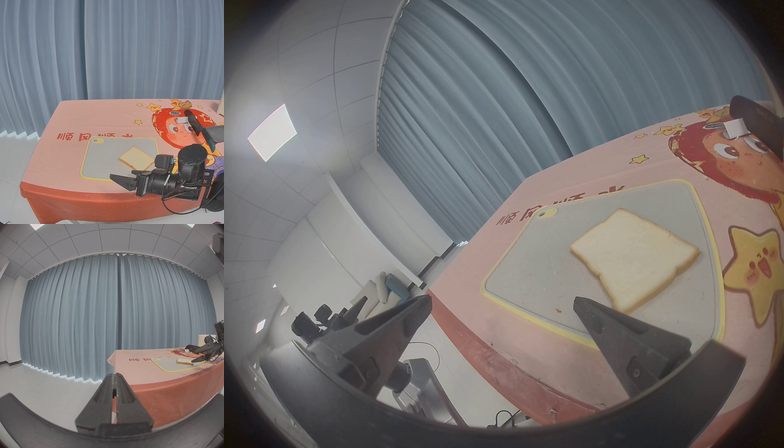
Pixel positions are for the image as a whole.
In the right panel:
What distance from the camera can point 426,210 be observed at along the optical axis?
10.145ft

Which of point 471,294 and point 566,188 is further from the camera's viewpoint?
point 566,188

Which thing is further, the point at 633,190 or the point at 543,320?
the point at 633,190

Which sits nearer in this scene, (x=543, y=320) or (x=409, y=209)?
(x=543, y=320)

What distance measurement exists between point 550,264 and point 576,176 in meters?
0.25

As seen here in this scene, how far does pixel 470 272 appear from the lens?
279mm

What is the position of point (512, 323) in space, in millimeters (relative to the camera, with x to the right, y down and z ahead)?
(9, 101, 137)

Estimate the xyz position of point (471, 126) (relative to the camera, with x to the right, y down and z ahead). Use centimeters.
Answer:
(-28.0, -85.0, 116.9)

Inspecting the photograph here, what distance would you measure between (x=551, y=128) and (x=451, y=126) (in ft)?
3.17

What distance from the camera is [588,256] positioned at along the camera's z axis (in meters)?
0.14

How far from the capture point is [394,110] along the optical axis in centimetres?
146.0

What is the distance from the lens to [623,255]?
0.378 feet

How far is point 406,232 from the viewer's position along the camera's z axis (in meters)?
3.04

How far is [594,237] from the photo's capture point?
0.15m

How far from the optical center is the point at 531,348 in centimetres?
10.4

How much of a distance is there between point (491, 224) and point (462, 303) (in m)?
0.25

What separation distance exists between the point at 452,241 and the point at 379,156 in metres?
2.63

